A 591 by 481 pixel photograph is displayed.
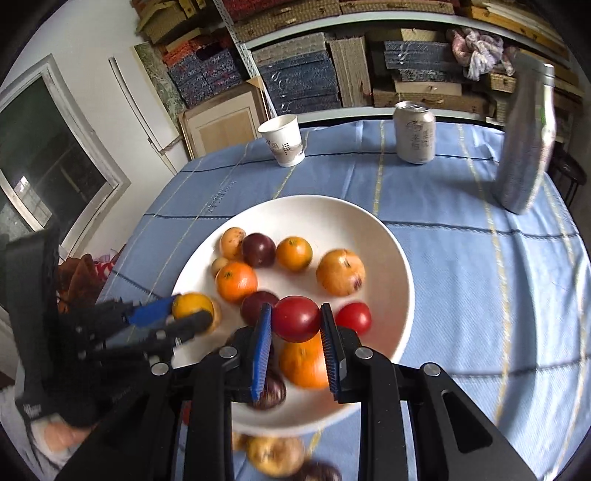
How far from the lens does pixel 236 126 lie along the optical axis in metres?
1.125

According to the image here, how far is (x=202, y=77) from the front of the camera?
3.407 feet

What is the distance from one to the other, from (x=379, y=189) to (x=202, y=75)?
4.763 feet

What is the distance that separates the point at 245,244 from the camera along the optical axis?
9.56 inches

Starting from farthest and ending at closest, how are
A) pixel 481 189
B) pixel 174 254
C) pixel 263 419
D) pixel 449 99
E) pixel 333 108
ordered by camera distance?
pixel 333 108, pixel 449 99, pixel 174 254, pixel 481 189, pixel 263 419

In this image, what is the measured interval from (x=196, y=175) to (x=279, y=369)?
514mm

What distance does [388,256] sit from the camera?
7.74 inches

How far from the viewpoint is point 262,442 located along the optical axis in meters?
0.124

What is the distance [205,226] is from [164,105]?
4.544ft

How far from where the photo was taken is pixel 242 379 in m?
0.068

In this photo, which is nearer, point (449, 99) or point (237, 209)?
point (237, 209)

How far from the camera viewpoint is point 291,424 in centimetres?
13.1

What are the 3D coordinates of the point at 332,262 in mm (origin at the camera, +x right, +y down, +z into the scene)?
(30, 9, 194)

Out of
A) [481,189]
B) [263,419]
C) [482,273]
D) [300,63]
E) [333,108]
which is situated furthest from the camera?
[333,108]

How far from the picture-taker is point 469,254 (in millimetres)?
194

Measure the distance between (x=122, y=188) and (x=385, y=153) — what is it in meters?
1.398

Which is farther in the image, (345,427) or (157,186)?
(157,186)

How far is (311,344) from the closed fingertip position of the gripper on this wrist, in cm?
3.8

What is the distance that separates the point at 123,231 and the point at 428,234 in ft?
4.668

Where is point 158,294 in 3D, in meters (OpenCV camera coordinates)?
(-0.218, 0.066, 0.306)

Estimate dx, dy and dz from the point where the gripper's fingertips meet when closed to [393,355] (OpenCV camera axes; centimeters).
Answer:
(6.7, 3.6, 0.9)

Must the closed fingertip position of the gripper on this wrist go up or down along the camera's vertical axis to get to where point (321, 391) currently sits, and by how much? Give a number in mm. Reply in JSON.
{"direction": "down", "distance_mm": 74}

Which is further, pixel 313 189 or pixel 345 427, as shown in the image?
pixel 313 189

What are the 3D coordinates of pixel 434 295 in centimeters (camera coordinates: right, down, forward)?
(13.1, 4.1, 18.7)

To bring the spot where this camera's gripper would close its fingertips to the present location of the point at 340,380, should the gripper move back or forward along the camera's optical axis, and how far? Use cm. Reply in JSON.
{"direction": "back", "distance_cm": 6.0}

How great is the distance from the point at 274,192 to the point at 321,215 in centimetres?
13.1

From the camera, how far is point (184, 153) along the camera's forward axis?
1.363 meters
